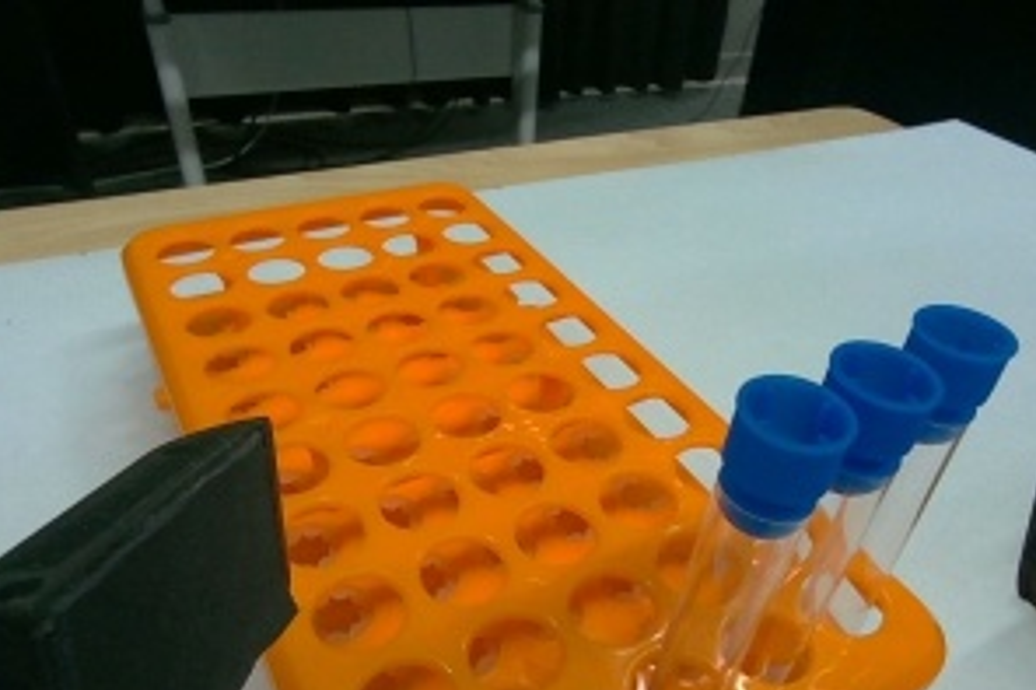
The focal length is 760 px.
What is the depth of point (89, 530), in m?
0.062
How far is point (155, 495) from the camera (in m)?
0.067
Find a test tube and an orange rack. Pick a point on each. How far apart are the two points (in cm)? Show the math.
Test tube: pixel (768, 446), depth ≈ 9.6 cm
Orange rack: pixel (495, 443), depth ≈ 18.9 cm
Gap in the image plane ≈ 4.5 cm
Depth gap = 18.9 - 9.6 = 9.3 cm
Total distance = sqrt(gap in the image plane^2 + depth gap^2) = sqrt(4.5^2 + 9.3^2) = 10.3 cm
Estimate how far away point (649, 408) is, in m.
0.226
